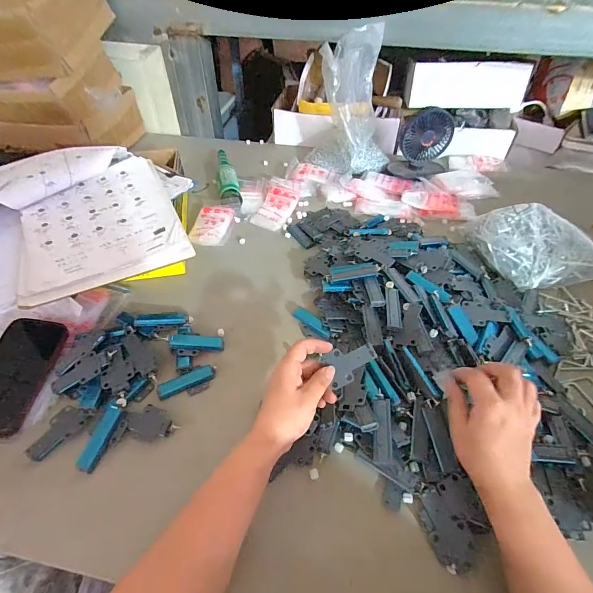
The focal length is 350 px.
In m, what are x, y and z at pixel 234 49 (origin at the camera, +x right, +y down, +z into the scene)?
(-0.218, -0.874, 1.234)

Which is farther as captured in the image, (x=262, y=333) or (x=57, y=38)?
(x=57, y=38)

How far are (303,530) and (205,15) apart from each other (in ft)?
3.495

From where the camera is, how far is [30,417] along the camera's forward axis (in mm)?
462

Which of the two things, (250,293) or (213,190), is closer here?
(250,293)

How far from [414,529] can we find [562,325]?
40.5 centimetres

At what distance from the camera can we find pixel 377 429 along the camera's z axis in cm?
42.2

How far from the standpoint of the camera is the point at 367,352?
41.7cm

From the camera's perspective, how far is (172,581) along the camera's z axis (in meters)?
0.309

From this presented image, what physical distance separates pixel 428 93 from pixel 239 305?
1007 millimetres

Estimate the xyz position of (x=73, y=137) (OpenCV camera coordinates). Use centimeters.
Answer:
(-54.1, -38.6, 84.5)

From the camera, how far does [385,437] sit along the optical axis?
417mm

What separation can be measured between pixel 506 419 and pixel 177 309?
50.0 cm

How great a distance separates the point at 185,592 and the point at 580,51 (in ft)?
3.977

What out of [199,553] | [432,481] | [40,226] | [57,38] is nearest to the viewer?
[199,553]

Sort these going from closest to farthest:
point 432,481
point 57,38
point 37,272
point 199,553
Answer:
1. point 199,553
2. point 432,481
3. point 37,272
4. point 57,38

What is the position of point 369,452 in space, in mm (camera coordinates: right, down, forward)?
(89, 188, 421)

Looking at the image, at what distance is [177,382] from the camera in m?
0.498

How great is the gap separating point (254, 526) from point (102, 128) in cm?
93.8

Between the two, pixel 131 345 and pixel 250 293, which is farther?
pixel 250 293

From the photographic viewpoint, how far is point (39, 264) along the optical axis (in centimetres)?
48.7

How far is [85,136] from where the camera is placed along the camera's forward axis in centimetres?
83.7

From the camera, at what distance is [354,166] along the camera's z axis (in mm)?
846
